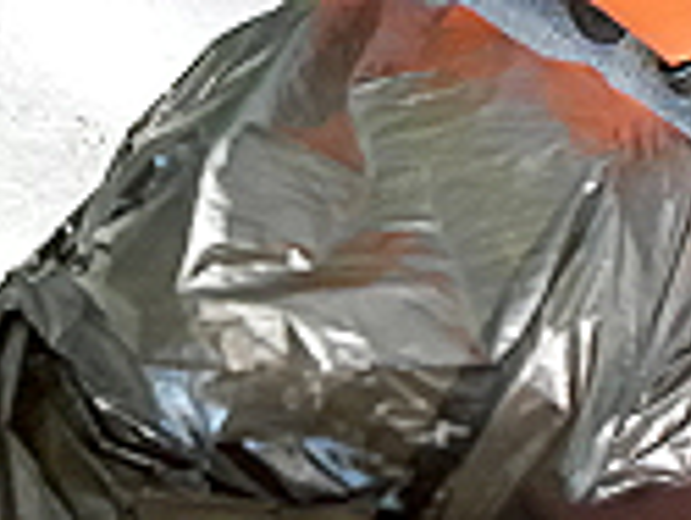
depth reading for the spot at column 157, row 461: 13.7 centimetres
closer to viewer the spot at column 594, row 412 vs the spot at column 74, row 41: the spot at column 594, row 412
distance from camera to the spot at column 544, row 35: 69.8 centimetres
